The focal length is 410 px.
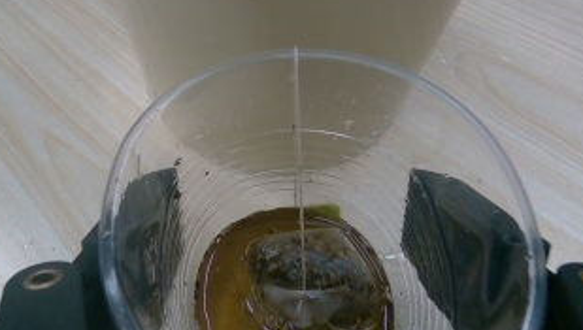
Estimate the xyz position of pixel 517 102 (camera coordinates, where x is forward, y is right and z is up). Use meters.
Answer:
(0.223, 0.117, 0.032)

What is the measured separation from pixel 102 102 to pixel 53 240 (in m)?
0.076

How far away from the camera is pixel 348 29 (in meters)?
0.111

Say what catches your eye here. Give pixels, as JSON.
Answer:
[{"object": "cup", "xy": [308, 180]}, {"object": "tea bag", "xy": [299, 278]}]

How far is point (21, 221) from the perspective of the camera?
0.532 ft

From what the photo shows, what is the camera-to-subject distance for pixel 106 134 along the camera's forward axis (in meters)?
0.190

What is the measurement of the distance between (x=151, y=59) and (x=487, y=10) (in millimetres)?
216

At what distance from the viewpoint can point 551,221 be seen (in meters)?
0.185

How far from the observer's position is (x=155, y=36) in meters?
0.137

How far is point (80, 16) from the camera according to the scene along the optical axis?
9.32 inches

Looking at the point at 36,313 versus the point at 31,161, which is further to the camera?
the point at 31,161

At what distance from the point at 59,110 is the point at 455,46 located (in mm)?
220

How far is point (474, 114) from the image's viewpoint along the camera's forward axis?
215 millimetres

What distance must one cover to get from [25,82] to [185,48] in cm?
14.3

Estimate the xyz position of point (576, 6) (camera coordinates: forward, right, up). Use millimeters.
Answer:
(275, 179, 100)

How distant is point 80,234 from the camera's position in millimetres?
161

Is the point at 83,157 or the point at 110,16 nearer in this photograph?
the point at 83,157
